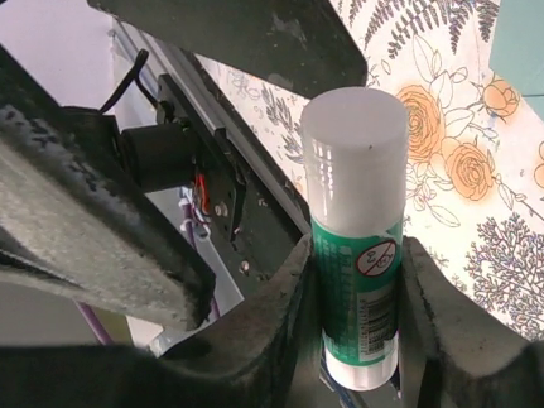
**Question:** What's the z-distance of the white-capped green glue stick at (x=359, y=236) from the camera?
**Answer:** 10.5 cm

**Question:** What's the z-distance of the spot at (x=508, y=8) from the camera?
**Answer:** 20.3 cm

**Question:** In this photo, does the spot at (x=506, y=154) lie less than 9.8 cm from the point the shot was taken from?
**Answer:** No

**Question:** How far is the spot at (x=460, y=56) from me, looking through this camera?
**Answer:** 23.3 cm

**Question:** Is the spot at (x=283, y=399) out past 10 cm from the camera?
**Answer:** No

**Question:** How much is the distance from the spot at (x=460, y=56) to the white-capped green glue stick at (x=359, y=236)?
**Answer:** 16.1 cm

